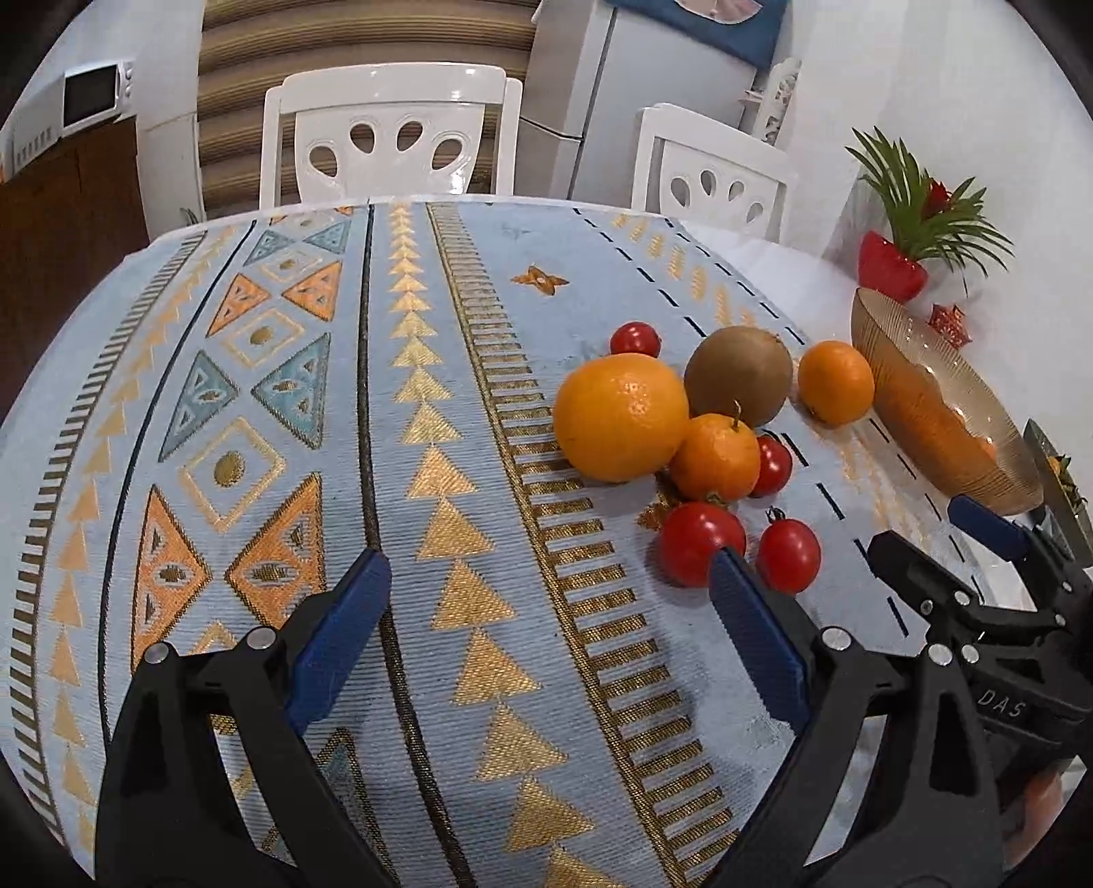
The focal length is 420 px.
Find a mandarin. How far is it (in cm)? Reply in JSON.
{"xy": [620, 408], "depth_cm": 15.0}
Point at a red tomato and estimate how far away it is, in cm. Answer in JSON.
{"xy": [696, 531], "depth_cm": 13.8}
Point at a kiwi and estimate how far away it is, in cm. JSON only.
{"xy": [745, 365], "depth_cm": 18.7}
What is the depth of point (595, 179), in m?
0.977
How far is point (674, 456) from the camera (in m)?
0.173
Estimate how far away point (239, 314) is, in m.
0.214
